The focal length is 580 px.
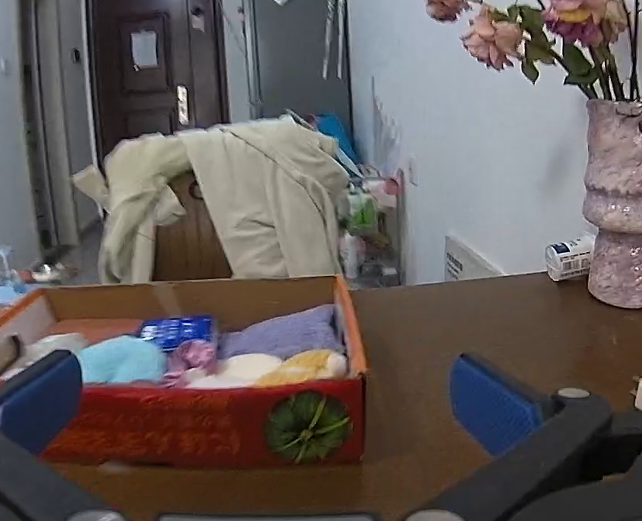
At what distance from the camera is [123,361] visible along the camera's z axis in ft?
1.517

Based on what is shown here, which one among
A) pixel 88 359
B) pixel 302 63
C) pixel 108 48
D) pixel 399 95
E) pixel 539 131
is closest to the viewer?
pixel 88 359

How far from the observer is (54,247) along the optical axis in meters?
3.835

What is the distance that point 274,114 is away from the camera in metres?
3.089

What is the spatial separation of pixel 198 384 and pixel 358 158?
266.1cm

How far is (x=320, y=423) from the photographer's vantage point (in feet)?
1.230

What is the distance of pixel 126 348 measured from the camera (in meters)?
0.475

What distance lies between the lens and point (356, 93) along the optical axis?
2883 millimetres

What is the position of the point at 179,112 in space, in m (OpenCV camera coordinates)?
(-1.178, -1.237, 4.634)

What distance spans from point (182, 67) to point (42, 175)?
5.164 ft

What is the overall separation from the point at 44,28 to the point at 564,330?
4195 mm

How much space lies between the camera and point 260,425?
372 mm

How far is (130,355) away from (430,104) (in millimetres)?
1403

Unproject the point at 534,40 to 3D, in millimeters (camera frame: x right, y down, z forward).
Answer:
(259, -256, 619)

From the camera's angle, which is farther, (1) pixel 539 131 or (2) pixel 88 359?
(1) pixel 539 131

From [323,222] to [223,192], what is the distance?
0.715 feet

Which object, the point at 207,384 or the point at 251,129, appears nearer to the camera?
the point at 207,384

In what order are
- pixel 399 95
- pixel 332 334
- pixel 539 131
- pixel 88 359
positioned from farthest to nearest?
pixel 399 95
pixel 539 131
pixel 332 334
pixel 88 359

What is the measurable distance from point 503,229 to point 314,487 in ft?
3.211

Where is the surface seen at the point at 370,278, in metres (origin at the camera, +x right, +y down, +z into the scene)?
(0.192, 0.071, 2.235)

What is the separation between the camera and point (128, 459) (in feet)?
1.255

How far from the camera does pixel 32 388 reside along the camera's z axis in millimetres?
103

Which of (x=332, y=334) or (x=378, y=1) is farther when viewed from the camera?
(x=378, y=1)
